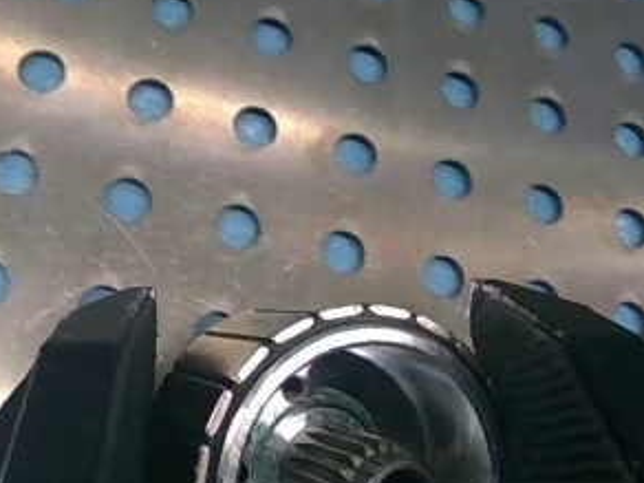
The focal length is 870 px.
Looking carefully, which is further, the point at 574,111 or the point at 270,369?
the point at 574,111

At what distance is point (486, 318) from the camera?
98 mm

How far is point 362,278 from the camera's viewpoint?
144 mm

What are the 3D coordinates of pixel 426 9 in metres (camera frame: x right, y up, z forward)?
(0.019, 0.043, 0.164)

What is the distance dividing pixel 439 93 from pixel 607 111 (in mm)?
35

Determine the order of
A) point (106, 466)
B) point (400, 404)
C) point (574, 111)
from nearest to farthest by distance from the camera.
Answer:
point (106, 466) < point (400, 404) < point (574, 111)

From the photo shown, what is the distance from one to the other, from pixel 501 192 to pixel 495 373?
0.226 feet

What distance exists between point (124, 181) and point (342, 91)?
1.67 inches

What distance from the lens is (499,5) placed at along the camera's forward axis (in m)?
0.171

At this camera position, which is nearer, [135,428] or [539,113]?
[135,428]

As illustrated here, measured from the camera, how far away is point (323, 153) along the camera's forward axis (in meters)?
0.147

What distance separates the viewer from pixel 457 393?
9.0 cm

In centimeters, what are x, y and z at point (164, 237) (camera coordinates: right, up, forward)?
(-2.4, 0.1, 13.2)

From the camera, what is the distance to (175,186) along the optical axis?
13.5 cm

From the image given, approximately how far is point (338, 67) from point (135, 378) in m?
0.087

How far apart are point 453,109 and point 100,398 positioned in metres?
0.105

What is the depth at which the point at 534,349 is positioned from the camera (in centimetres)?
8.6

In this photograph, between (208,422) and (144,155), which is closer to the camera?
(208,422)

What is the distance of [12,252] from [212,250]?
3.0 centimetres

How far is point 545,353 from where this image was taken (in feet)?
0.276

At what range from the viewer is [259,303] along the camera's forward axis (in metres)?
0.135

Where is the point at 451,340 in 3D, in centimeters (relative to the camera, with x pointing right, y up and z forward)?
(1.3, -1.0, 9.2)

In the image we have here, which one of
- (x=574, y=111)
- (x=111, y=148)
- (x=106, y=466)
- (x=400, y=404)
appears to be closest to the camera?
(x=106, y=466)
